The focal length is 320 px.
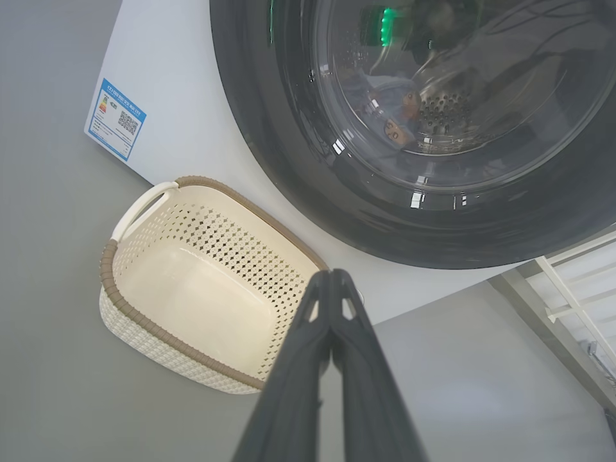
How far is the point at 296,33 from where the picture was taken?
302 millimetres

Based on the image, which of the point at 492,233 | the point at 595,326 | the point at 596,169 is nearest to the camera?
the point at 596,169

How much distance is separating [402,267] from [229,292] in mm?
288

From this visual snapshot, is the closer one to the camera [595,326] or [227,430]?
[227,430]

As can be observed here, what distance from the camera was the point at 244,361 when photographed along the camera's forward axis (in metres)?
0.486

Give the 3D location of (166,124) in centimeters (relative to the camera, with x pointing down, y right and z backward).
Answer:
(-14.2, -18.9, -42.8)

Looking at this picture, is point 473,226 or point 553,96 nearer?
point 553,96

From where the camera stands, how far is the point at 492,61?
275mm

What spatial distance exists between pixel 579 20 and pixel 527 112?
84 mm

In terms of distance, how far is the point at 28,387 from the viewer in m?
0.333

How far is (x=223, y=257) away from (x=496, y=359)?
1.030 metres

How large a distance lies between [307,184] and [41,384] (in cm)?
35.5

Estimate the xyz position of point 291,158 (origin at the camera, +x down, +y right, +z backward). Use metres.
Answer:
(-0.083, -0.018, -0.359)

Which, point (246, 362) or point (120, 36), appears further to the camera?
point (246, 362)

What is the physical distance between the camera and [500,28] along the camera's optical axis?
0.840 feet

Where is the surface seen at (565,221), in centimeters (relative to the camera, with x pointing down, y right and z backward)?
(-1.0, 27.0, -29.6)

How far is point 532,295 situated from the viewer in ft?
4.897

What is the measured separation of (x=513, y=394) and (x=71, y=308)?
123.6 centimetres

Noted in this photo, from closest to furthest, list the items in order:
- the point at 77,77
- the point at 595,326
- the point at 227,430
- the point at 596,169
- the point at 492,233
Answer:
the point at 596,169 → the point at 492,233 → the point at 227,430 → the point at 77,77 → the point at 595,326

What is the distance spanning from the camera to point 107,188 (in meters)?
0.492

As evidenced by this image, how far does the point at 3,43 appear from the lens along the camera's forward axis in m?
0.491

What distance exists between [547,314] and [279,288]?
1677 millimetres

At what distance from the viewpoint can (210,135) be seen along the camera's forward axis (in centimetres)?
41.9
